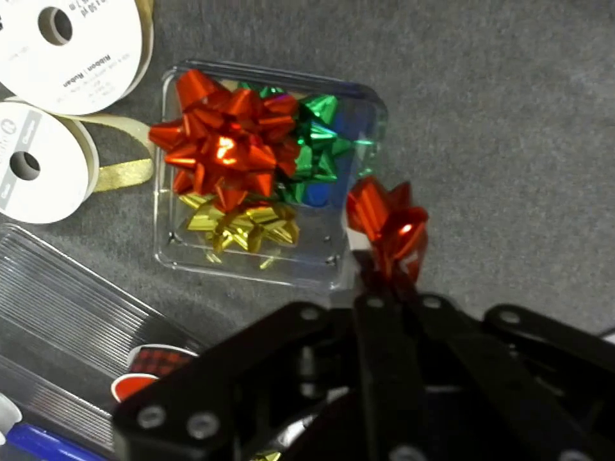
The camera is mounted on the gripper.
In this picture, how far from the camera is the gold bow at (243, 226) in metres? Round it. Format: JSON
Answer:
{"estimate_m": 0.23}
Tell me the distance from the camera to the green bow at (320, 144). (Unit: metres) Round it. Format: JSON
Answer:
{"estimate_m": 0.23}
Range to the point at (335, 205) in metres? Round it. Format: JSON
Answer:
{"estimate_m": 0.24}
If you stretched a string from the green bow at (320, 144) straight to the gold bow at (243, 226), how long would it be in metres? Round it. Format: JSON
Answer:
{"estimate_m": 0.06}
The point at (500, 184) or the point at (233, 199): which one is nearer the camera? Format: JSON
Answer:
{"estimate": "point at (233, 199)"}
In this image, which is closer: the point at (337, 148) or the point at (368, 52)? Format: JSON
Answer:
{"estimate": "point at (337, 148)"}
